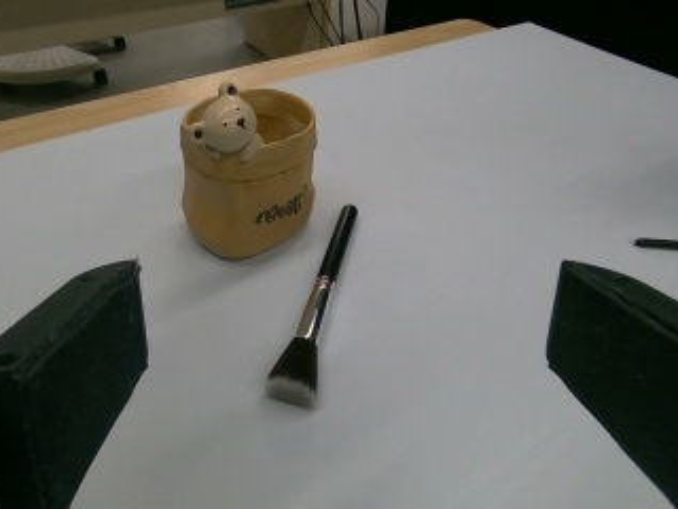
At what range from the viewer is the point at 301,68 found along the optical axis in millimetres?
542

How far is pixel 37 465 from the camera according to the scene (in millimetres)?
58

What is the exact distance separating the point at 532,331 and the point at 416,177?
0.15 meters

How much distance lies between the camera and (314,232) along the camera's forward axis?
310 millimetres

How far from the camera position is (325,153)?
381 mm

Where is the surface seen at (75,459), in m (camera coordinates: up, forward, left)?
(-0.031, 0.066, 0.040)

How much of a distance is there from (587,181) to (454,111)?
0.449ft

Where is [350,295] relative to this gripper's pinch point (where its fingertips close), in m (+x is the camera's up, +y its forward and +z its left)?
(-0.017, 0.159, -0.007)

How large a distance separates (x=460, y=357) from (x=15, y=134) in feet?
1.39

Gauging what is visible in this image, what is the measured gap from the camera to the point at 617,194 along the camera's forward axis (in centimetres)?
37.4

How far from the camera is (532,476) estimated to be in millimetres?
209

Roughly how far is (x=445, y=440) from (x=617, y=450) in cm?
7.9

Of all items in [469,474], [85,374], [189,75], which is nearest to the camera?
[85,374]

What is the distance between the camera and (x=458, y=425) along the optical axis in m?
0.22

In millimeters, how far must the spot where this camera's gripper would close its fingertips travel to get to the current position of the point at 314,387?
118

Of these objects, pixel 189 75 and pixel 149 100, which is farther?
pixel 189 75

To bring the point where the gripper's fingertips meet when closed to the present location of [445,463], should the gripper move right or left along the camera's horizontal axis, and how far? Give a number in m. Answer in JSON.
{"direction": "right", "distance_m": 0.047}

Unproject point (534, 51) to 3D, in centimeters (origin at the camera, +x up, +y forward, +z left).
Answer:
(24.9, 58.3, -23.9)

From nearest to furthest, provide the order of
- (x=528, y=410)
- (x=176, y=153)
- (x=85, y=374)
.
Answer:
(x=85, y=374) < (x=528, y=410) < (x=176, y=153)

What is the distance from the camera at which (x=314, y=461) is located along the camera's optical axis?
202 mm

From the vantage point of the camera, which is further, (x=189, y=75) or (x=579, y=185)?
(x=189, y=75)

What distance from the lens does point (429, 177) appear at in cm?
36.8

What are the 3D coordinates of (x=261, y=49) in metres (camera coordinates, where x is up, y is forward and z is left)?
(0.918, 2.035, 0.349)

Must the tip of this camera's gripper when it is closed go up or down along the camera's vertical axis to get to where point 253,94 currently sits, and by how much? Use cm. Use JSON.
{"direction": "up", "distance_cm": 10.7}

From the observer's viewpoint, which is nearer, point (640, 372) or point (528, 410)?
point (640, 372)

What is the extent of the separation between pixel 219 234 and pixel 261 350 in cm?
7.4

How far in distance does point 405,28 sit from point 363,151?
52.96 inches
